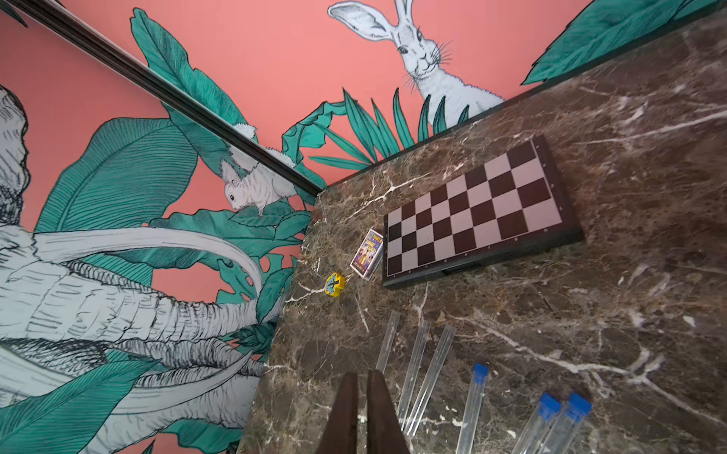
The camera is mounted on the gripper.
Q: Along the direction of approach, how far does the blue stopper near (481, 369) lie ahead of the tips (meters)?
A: 0.143 m.
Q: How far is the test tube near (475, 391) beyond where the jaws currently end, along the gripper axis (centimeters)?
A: 13.2 cm.
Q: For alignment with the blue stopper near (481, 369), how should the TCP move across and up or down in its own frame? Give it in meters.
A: Right by 0.143 m; down by 0.184 m.
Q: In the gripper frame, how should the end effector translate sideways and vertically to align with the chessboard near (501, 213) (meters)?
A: Right by 0.188 m; down by 0.043 m.
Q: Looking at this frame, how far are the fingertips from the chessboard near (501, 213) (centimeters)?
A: 32.1 cm.
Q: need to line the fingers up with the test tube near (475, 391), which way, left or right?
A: Right.
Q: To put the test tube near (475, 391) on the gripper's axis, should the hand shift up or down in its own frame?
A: Down.
